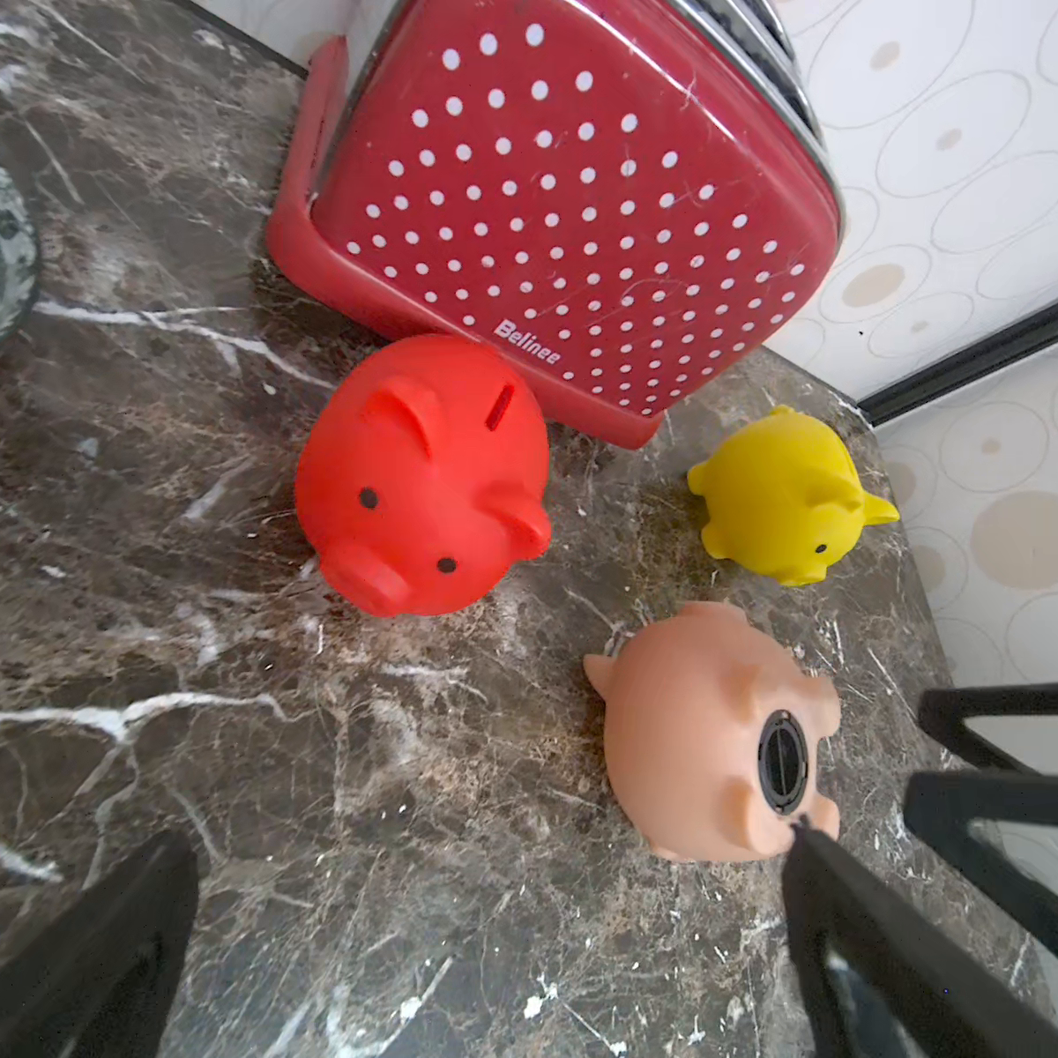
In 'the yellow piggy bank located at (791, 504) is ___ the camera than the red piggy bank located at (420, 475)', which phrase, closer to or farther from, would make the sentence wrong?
closer to

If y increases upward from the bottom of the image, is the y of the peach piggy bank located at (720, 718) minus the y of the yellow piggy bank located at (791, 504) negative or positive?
negative

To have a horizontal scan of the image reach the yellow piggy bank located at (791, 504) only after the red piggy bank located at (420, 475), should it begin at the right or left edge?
left

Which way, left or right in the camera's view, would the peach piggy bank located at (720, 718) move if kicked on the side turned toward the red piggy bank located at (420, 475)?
right

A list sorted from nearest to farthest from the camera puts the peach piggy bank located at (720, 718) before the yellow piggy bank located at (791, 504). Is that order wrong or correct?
correct

